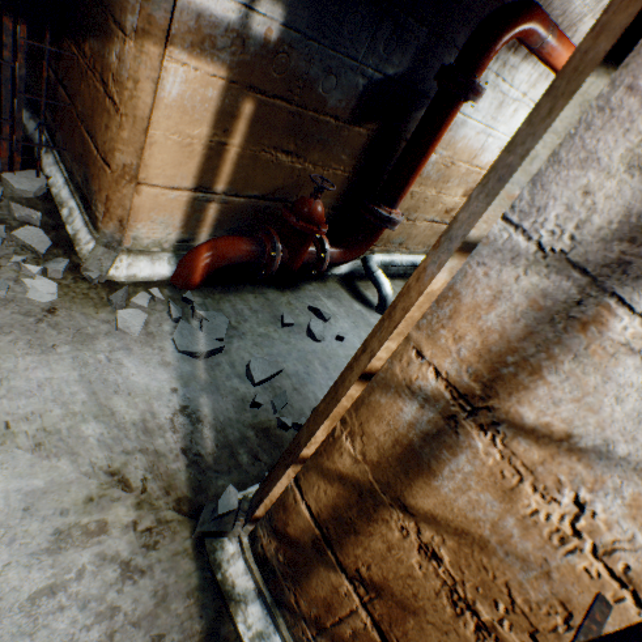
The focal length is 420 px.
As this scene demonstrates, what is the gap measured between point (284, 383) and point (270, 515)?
1.13 metres

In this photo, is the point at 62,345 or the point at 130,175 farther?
the point at 130,175

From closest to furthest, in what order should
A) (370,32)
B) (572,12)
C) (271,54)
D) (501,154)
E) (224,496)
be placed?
(501,154)
(224,496)
(271,54)
(370,32)
(572,12)

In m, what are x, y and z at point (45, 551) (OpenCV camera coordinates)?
(-0.96, 0.80, 1.39)

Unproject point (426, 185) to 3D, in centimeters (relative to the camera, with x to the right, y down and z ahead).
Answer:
(95, -124, 387)

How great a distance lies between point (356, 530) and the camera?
1.15m

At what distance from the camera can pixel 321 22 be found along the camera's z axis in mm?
2245

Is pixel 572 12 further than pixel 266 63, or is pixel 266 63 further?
pixel 572 12

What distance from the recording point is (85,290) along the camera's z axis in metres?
2.36

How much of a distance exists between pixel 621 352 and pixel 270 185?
2.48 metres

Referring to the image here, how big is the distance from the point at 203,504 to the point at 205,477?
0.12 metres

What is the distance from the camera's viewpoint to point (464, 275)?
2.90 ft

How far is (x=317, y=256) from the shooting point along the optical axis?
333 centimetres

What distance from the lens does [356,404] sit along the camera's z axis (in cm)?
113

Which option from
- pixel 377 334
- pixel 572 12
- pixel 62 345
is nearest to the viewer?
pixel 377 334

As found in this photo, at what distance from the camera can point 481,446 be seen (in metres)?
0.88

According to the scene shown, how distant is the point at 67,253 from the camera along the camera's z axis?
2.52 meters

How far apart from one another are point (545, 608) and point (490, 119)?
385 centimetres

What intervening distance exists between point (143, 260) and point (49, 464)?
1.39m

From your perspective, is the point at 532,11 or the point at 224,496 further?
the point at 532,11

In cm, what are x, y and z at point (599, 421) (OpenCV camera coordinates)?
(47, 17, 73)

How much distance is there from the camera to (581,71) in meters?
0.73

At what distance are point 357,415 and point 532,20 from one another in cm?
312
